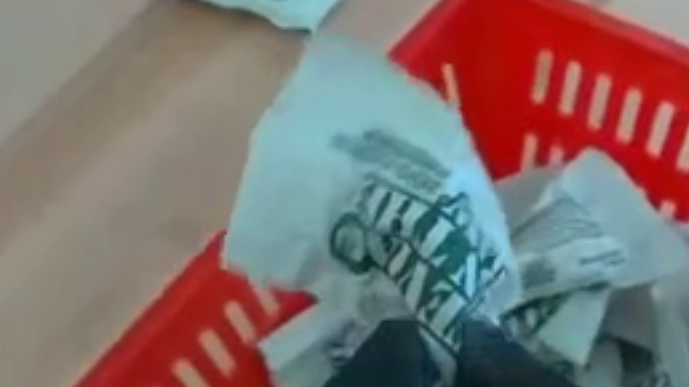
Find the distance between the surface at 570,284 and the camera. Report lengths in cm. 16.4 cm
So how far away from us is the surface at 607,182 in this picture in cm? 17.6 cm
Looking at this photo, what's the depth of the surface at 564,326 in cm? 16.1 cm
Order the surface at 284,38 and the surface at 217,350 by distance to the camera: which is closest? the surface at 217,350
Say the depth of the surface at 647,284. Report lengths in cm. 16.6 cm
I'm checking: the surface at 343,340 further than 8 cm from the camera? yep
